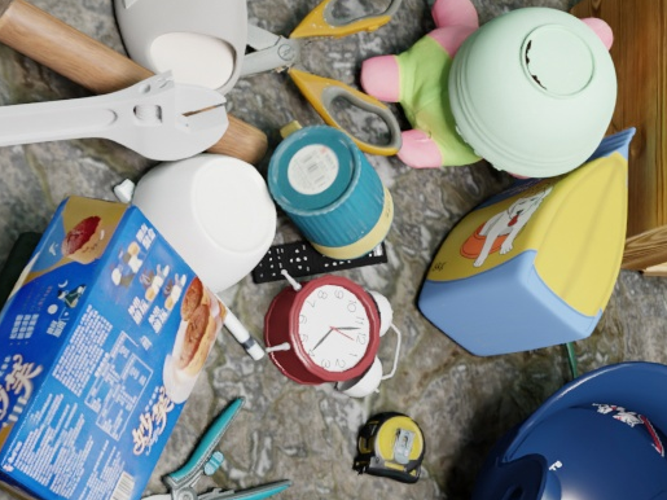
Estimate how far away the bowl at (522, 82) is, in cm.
101.5
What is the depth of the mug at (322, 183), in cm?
99.2
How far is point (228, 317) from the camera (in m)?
0.974
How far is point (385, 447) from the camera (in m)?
1.040
